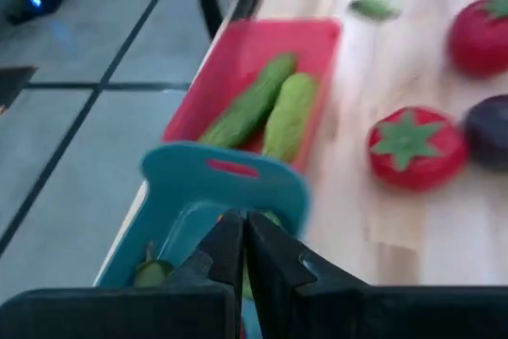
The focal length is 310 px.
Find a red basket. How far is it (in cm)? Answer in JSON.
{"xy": [253, 40], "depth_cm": 35.5}
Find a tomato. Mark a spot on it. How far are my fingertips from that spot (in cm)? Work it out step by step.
Where the fingertips would meet: at (243, 226), depth ≈ 11.0 cm
Tomato: at (416, 145), depth ≈ 21.6 cm
Ahead = object depth − fingertip depth = 21.6 − 11.0 = 10.6 cm
Right of the fingertips ≈ 13.3 cm
Down from the fingertips ≈ -3.9 cm
Total distance = √(ahead² + right² + down²) = √(10.6² + 13.3² + (-3.9)²) = 17.4 cm
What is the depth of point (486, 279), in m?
0.212
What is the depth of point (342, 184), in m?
0.279
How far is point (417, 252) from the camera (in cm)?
23.3
